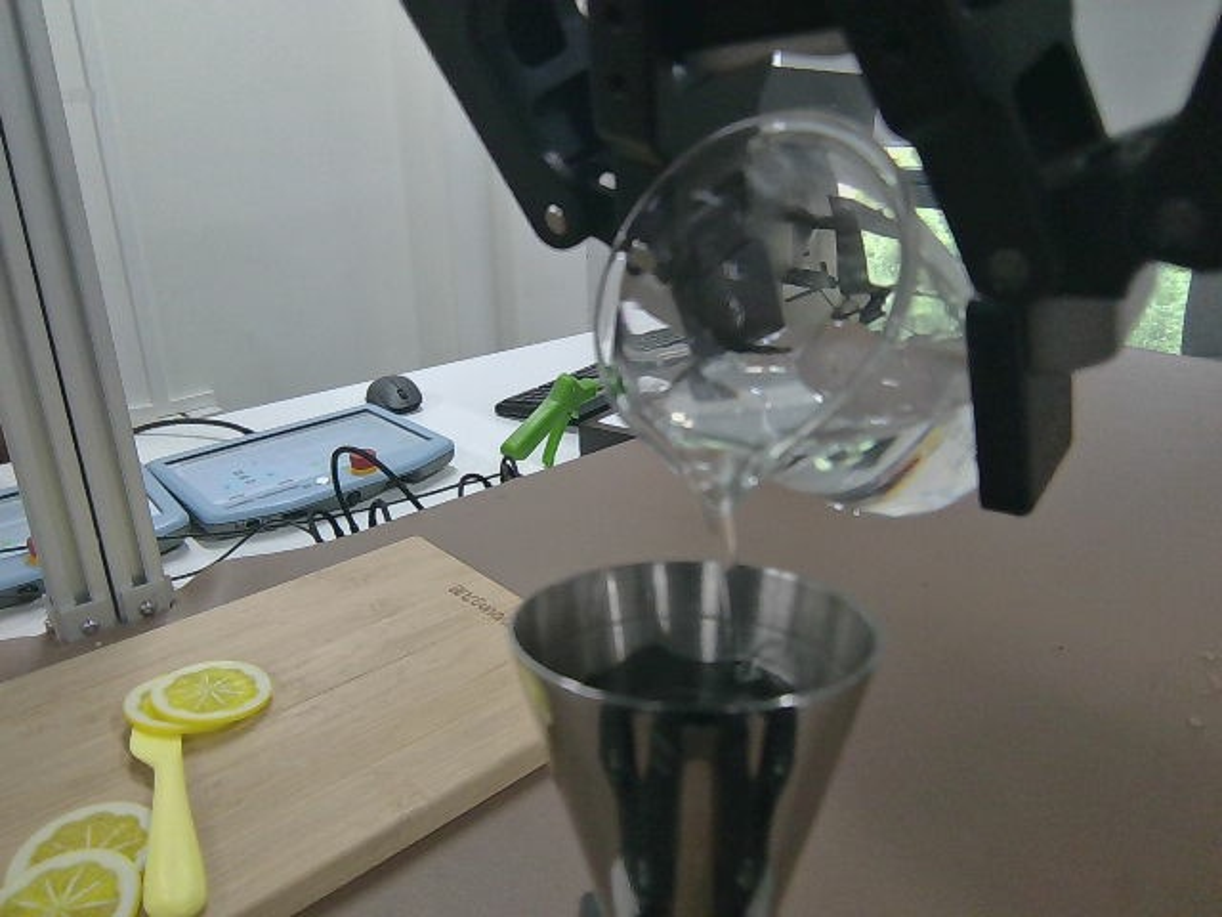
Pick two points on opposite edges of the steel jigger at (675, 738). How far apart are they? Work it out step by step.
Actual size ≈ 3.8 cm
Edge pixels: (547, 738), (848, 738)
Size in the image = 848 - 547 = 301 px
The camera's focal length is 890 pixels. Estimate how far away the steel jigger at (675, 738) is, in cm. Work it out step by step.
Depth = focal length · actual size / size in the image = 890 · 3.8 / 301 = 11.2 cm
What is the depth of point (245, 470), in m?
1.009
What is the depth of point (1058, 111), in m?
0.140
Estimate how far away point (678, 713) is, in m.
0.100
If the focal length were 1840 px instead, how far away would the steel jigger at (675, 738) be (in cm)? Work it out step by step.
Depth = focal length · actual size / size in the image = 1840 · 3.8 / 301 = 23.2 cm
